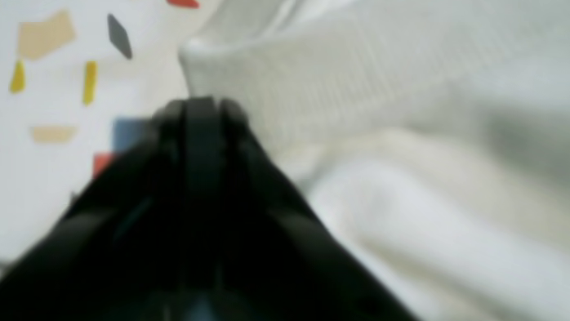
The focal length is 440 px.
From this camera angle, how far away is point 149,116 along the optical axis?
115mm

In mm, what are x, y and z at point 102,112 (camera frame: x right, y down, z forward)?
(-50, -13, 116)

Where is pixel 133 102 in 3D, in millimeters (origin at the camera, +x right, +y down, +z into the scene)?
(-41, -16, 116)

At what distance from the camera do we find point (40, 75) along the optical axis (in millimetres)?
117

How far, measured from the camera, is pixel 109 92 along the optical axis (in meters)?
0.117

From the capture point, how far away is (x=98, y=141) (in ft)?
0.372

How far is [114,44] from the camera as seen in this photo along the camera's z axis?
0.394ft

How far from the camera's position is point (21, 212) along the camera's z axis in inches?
4.29

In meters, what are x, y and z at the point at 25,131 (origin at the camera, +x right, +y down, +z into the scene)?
(-0.073, -0.008, 0.114)

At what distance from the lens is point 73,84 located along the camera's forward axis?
11.7 cm

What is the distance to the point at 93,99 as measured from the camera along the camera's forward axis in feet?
0.382

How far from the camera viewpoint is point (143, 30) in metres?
0.121
